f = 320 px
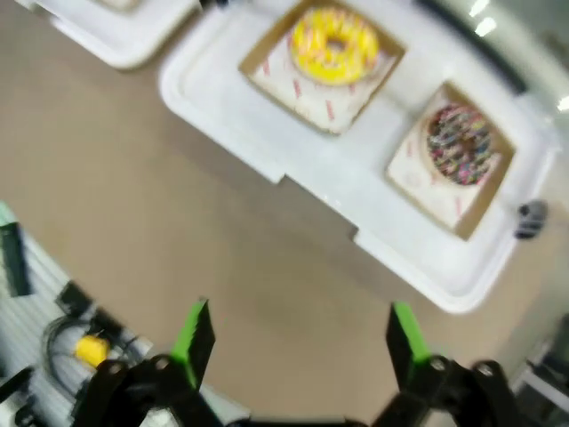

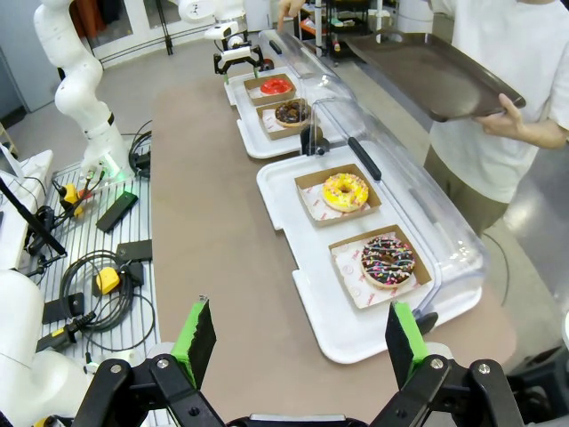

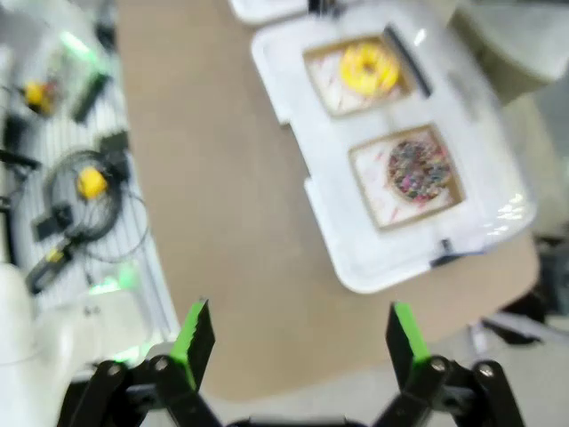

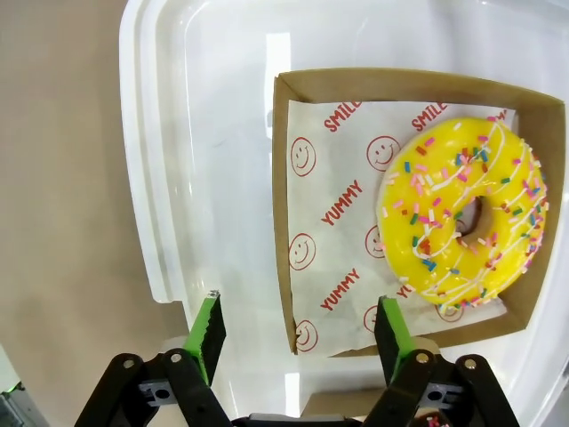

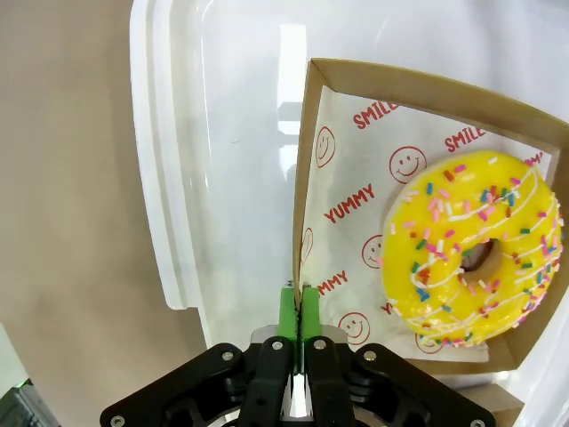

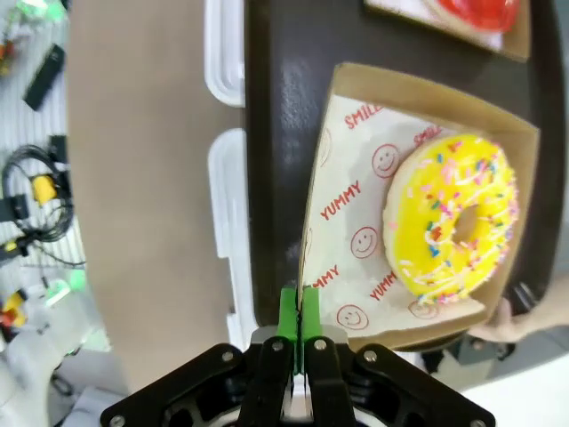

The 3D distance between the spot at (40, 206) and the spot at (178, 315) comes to 44 centimetres.
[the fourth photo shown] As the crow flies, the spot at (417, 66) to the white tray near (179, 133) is 12 centimetres.
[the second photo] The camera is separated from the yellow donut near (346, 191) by 66 centimetres.
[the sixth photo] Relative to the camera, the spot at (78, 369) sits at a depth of 165 centimetres.
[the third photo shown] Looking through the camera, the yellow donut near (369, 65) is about 46 centimetres away.
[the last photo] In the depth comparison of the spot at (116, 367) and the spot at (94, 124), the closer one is the spot at (94, 124).
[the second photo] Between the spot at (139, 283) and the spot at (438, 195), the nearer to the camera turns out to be the spot at (438, 195).
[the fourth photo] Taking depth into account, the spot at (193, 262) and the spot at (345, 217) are 8 centimetres apart.
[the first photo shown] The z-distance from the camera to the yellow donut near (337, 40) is 31 centimetres.
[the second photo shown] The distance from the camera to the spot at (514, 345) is 44 centimetres.
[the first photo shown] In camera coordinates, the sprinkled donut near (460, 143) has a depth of 31 centimetres.
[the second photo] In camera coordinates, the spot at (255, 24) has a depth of 350 centimetres.
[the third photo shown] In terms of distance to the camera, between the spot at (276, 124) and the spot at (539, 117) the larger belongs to the spot at (539, 117).
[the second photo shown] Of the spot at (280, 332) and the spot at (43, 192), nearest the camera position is the spot at (280, 332).
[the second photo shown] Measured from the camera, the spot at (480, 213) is 79 centimetres away.
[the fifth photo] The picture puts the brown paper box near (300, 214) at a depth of 14 centimetres.
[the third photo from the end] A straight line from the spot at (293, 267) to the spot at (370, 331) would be 5 centimetres long.
